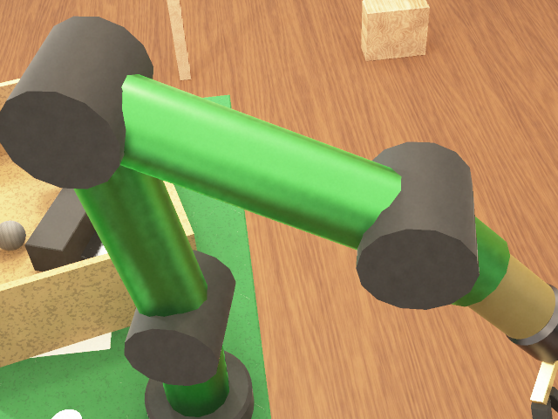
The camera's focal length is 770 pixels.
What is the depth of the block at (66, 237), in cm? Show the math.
Real size ≈ 6.4 cm
Endpoints: (41, 221), (83, 249)
Size in pixels = √((83 - 41)² + (249 - 221)²) = 50 px
Depth = focal length × real size / size in pixels = 770 × 6.4 / 50 = 98.6 cm
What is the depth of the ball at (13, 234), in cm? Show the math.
Real size ≈ 3.7 cm
Endpoints: (13, 221), (13, 250)
Size in pixels = 250 - 221 = 29 px
Depth = focal length × real size / size in pixels = 770 × 3.7 / 29 = 98.2 cm
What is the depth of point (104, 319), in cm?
90.2
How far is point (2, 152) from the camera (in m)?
1.164
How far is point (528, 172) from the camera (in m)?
2.433
